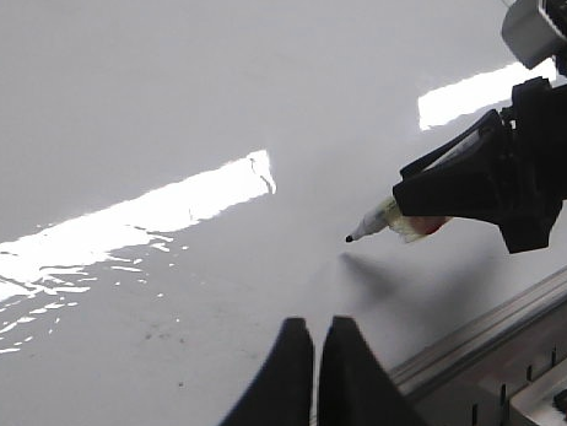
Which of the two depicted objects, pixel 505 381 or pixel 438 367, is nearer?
pixel 438 367

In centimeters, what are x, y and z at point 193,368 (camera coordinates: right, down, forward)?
(-5.3, 9.2, 36.7)

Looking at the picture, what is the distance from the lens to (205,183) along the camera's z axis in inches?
16.97

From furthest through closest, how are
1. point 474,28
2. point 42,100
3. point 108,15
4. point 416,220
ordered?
point 474,28 > point 108,15 > point 42,100 > point 416,220

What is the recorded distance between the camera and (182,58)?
47.7cm

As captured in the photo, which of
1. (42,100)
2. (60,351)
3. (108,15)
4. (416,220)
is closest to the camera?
(60,351)

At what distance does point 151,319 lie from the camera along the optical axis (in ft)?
1.226

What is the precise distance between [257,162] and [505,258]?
0.701ft

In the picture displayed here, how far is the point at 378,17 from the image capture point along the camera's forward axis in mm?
576

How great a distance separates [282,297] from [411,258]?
0.111 metres

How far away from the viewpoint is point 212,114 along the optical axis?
18.15 inches

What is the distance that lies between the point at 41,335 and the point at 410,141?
0.319 metres

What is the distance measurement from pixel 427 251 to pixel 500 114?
0.143 metres

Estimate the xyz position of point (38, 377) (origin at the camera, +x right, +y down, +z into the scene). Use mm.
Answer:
(-131, 88, 341)

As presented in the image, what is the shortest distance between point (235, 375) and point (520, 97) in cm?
23.2

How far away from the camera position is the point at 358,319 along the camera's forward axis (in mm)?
414

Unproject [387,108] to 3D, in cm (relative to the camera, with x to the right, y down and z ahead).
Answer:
(9.1, -9.1, 52.2)

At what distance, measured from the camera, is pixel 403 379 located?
1.309 ft

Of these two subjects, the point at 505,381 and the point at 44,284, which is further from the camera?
the point at 505,381

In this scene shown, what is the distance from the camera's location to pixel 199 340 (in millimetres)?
376

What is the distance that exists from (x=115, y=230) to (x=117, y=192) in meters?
0.028

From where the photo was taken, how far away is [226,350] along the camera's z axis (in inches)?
14.87

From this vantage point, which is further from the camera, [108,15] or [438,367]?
[108,15]
